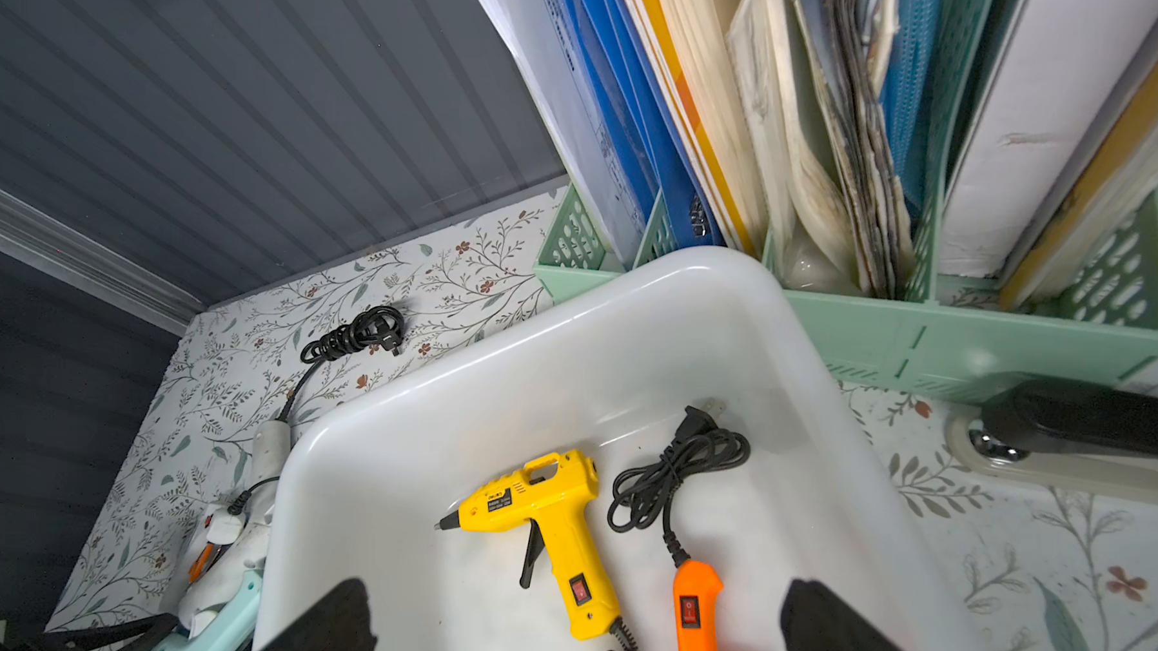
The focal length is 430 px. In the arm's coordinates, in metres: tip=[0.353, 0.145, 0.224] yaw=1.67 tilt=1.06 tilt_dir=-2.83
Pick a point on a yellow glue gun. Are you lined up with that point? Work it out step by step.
Yellow glue gun: pixel (536, 496)
Going straight down, the gripper lands at: (707, 630)
Offset right in the image ≈ -0.106 m
Offset up in the image ≈ 0.077 m
Image right, in the arm's axes = (cos(yaw), sin(yaw)) = (cos(1.67), sin(1.67)) = (-0.099, 0.995)
Image up, in the arm's axes = (-sin(yaw), cos(yaw)) = (-0.995, -0.099)
Move = offset right × image right + offset up × image up = -0.106 × (-0.099, 0.995) + 0.077 × (-0.995, -0.099) = (-0.066, -0.113) m
New position = tip + move = (0.353, 0.145) + (-0.066, -0.113) = (0.287, 0.032) m
Length of the move = √((-0.066)² + (-0.113)²) = 0.131 m
Lined up (within 0.02 m)? 0.131 ≥ 0.02, so no
